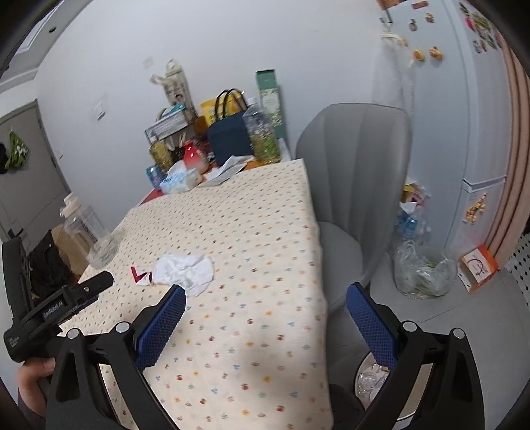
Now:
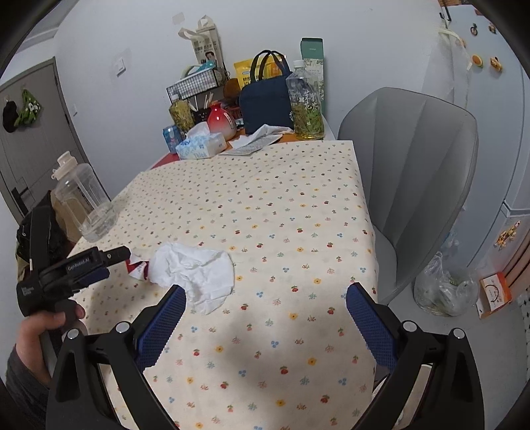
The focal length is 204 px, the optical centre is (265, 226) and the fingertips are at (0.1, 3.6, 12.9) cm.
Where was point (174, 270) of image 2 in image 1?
[171, 272]
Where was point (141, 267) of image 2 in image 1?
[146, 276]
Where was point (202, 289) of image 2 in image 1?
[192, 281]
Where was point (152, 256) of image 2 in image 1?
[154, 267]
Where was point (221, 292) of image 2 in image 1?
[205, 280]
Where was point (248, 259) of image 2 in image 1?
[223, 258]
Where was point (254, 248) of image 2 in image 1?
[226, 250]
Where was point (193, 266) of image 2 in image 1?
[185, 267]
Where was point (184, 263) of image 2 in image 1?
[178, 266]
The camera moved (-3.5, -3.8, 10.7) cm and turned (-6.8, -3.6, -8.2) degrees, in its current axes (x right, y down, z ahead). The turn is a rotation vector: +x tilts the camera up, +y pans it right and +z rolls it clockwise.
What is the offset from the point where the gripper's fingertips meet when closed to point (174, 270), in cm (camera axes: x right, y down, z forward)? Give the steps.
In image 1: (171, 272)
Lens distortion: small
With the camera's turn undone = (171, 272) rotated by (6.8, 3.6, 8.2) degrees = (184, 234)
Parallax in y = 234 − 270 = -36 px
Pixels from centre = 234 − 226 = 8 px
Depth = (focal length × move down − pixels from centre × move ahead) / parallax = (204 × (-3.8) − 8 × 10.7) / (-36) = (-775.2 − 85.6) / (-36) = -860.8 / (-36) = 23.9 cm
Right of the camera ≈ -11.7 cm
Down from the camera ≈ 5.6 cm
From the fingertips = (right, down, depth) − fingertips = (-11.7, 5.6, 23.9) − (0.1, 3.6, 12.9) = (-11.8, 2.0, 11.0) cm
If I closed now, would that point be between the fingertips? no
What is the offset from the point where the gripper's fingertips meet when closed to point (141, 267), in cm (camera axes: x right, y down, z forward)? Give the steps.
In image 1: (146, 276)
Lens distortion: significant, but it mostly cancels in the depth
With the camera's turn undone = (146, 276) rotated by (6.8, 3.6, 8.2) degrees = (160, 234)
Parallax in y = 234 − 267 = -33 px
Pixels from centre = 234 − 226 = 8 px
Depth = (focal length × move down − pixels from centre × move ahead) / parallax = (204 × (-3.8) − 8 × 10.7) / (-33) = (-775.2 − 85.6) / (-33) = -860.8 / (-33) = 26.1 cm
Right of the camera ≈ -18.5 cm
Down from the camera ≈ 6.1 cm
From the fingertips = (right, down, depth) − fingertips = (-18.5, 6.1, 26.1) − (0.1, 3.6, 12.9) = (-18.6, 2.5, 13.2) cm
If I closed now, would that point be between the fingertips? no
